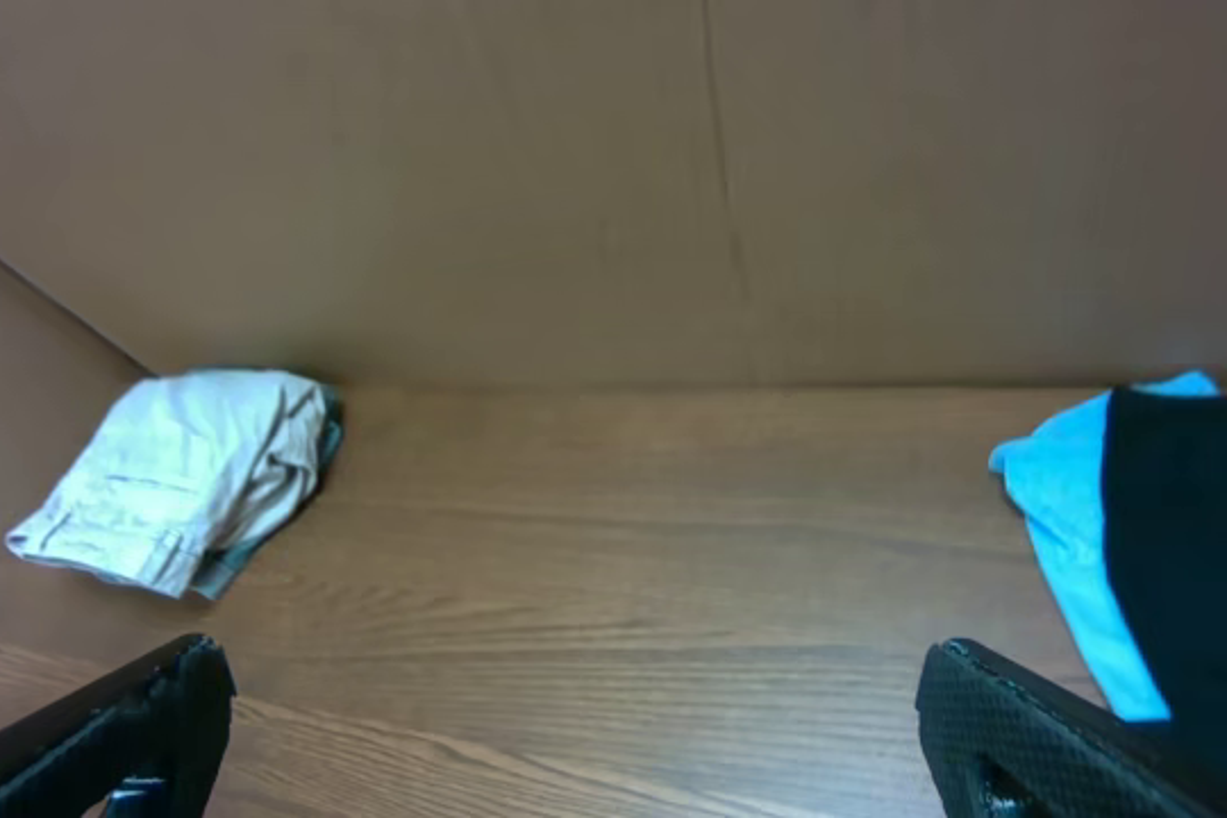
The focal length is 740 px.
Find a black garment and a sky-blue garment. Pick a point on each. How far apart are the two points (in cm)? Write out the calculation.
Black garment: pixel (1203, 453), depth ≈ 54.1 cm
Sky-blue garment: pixel (1050, 462), depth ≈ 58.3 cm
Gap across the image ≈ 8.8 cm
Depth gap = 58.3 − 54.1 = 4.2 cm
Distance = √(gap across the image² + depth gap²) = √(8.8² + 4.2²) = 9.8 cm
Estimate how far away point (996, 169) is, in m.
0.48
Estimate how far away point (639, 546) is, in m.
0.66
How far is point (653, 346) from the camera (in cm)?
71.7
